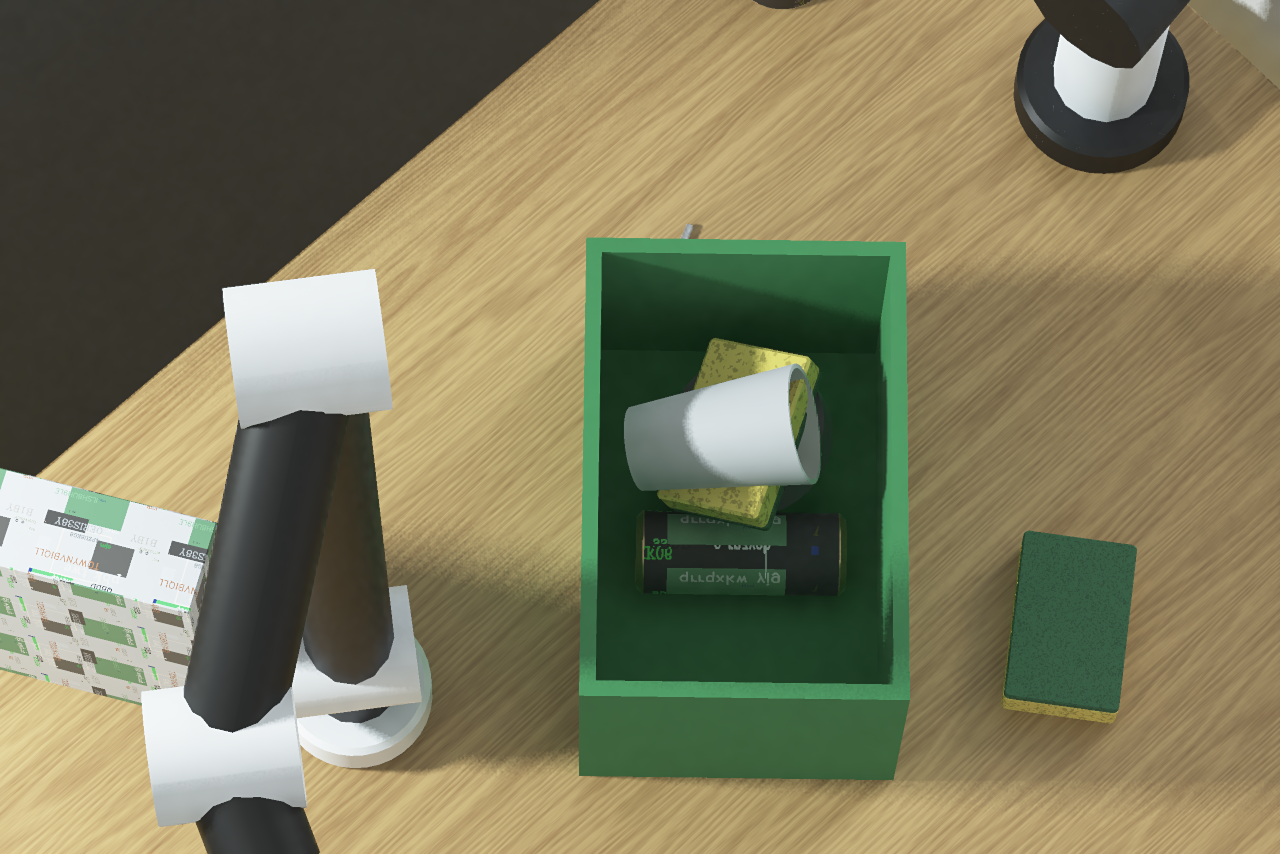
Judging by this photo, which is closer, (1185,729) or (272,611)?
(272,611)

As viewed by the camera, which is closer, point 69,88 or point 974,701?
point 974,701

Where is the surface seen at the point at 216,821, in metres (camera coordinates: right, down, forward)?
(-0.225, 0.210, 2.639)

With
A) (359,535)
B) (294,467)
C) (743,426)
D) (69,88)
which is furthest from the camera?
(69,88)

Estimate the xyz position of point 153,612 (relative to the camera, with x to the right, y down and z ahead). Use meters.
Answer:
(-0.291, 0.111, 2.977)

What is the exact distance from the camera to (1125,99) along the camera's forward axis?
3.258 m

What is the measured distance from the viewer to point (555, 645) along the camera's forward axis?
3.191 meters

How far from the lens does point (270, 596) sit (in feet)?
8.539

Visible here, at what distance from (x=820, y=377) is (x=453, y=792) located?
1.154 ft

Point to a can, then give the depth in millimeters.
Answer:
[741,555], 3157 millimeters

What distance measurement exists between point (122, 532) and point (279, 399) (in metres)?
0.446

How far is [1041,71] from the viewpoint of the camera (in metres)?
3.298

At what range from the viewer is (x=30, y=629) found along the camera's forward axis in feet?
10.097

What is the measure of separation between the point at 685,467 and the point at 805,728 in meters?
0.182

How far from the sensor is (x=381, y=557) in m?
2.889

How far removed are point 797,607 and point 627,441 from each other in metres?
0.176

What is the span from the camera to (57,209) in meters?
3.768

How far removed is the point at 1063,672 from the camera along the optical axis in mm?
3158
